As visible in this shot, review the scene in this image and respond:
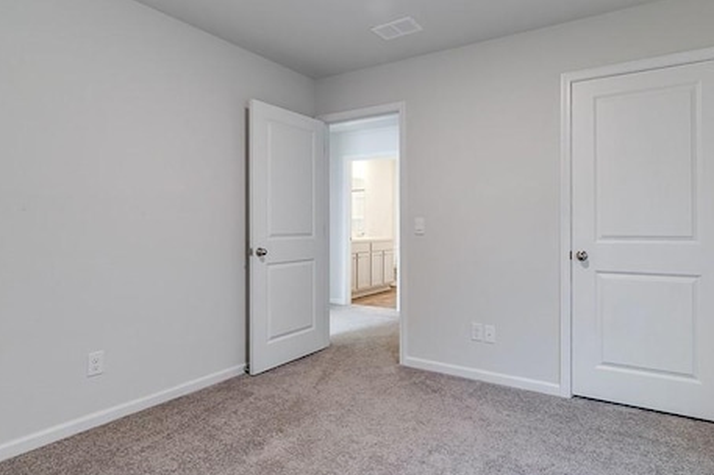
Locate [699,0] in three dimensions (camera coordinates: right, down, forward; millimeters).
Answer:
(1873, -1292, 2268)

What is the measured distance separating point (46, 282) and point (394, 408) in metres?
1.96

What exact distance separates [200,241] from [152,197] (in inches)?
17.1

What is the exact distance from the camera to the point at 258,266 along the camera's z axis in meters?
3.28

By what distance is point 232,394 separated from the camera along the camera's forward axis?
2.89m

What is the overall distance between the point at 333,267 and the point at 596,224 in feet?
14.6

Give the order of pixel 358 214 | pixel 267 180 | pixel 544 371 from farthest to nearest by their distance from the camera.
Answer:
pixel 358 214, pixel 267 180, pixel 544 371

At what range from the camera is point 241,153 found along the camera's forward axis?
3.31 meters

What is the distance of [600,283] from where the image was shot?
258 centimetres

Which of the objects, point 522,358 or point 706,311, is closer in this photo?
point 706,311

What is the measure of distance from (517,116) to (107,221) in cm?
258

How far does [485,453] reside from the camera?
6.63 ft

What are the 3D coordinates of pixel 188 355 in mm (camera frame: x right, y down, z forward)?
(-1095, 778, 2946)

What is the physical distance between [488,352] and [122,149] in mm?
2632

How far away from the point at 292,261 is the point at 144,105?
59.5 inches

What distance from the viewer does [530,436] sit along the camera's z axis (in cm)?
218

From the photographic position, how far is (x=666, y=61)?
2.35m

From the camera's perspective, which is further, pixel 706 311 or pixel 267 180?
pixel 267 180

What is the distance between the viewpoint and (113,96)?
8.39ft

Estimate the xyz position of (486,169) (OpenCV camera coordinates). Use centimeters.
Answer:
(91, -47, 300)

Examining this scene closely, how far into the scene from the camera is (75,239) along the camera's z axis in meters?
2.40

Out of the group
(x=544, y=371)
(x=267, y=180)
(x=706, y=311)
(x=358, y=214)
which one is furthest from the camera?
(x=358, y=214)

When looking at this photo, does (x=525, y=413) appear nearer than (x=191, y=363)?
Yes
